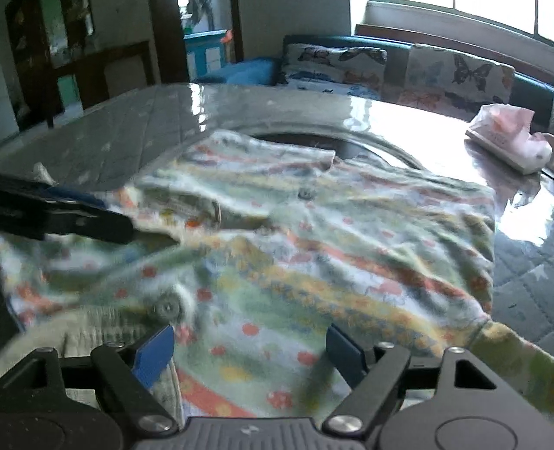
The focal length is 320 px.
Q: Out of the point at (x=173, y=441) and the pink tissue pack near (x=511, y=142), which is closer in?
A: the point at (x=173, y=441)
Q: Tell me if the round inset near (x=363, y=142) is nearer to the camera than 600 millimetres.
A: yep
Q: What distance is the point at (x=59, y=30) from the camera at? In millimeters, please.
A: around 2717 millimetres
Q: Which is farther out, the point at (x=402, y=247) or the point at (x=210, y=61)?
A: the point at (x=210, y=61)
